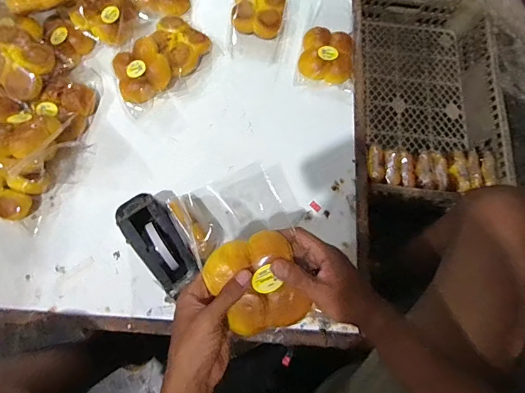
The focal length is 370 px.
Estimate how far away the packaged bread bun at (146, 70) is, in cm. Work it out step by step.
Edges: (119, 91), (168, 61)
True size ≈ 11.2 cm
Size in the image = √((168 - 119)² + (91 - 61)²) = 57 px
Depth = focal length · true size / size in the image = 370 · 11.2 / 57 = 72.7 cm
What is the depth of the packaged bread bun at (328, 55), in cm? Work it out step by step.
Edges: (325, 27), (325, 83)
True size ≈ 11.4 cm
Size in the image = 83 - 27 = 56 px
Depth = focal length · true size / size in the image = 370 · 11.4 / 56 = 75.3 cm
